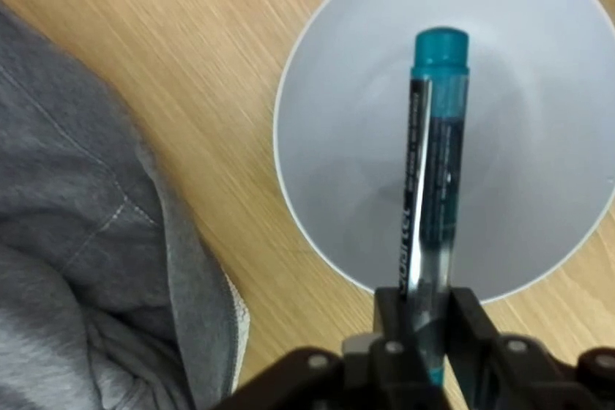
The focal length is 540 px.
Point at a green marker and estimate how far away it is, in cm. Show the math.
Position in the image: (438, 160)
Opposite edges: (403, 203), (457, 208)
Apparent size = √((457 − 403)² + (208 − 203)²) = 54 px
Real size ≈ 1.5 cm
Distance = focal length × real size / apparent size = 540 × 1.5 / 54 = 15.0 cm
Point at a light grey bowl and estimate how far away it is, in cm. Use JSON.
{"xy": [556, 154], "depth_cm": 28.9}
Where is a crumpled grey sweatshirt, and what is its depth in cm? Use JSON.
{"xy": [20, 293], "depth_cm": 26.6}
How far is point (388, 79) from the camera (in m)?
0.299
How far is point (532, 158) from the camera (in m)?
0.299
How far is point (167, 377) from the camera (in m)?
0.301
